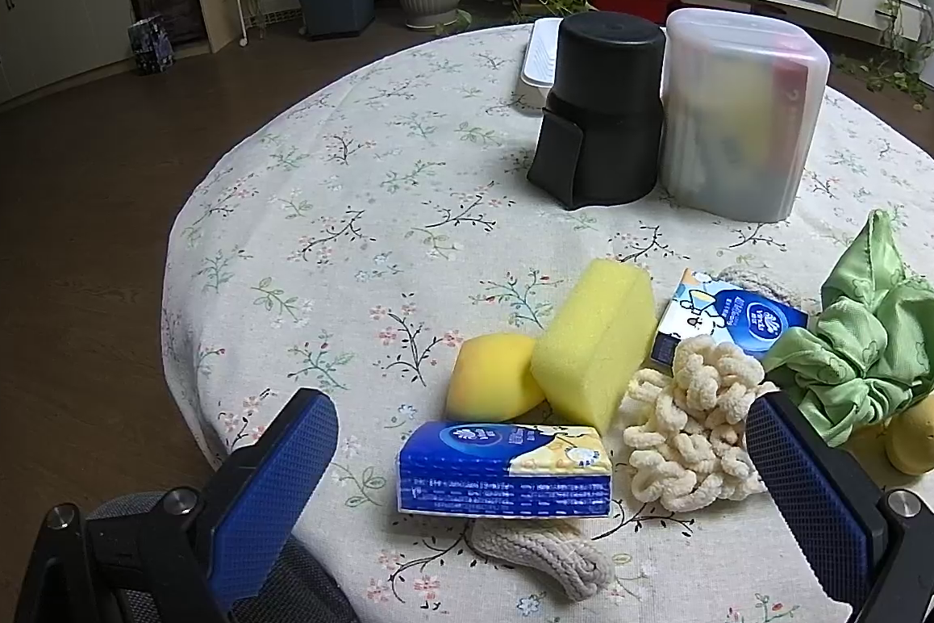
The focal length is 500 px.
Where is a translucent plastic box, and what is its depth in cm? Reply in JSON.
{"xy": [746, 79], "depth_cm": 26.7}
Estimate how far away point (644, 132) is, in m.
0.309
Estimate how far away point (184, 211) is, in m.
0.341
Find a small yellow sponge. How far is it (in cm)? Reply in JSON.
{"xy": [594, 344], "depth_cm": 19.3}
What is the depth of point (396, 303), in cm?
26.9
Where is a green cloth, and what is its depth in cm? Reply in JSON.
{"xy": [876, 349], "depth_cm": 17.0}
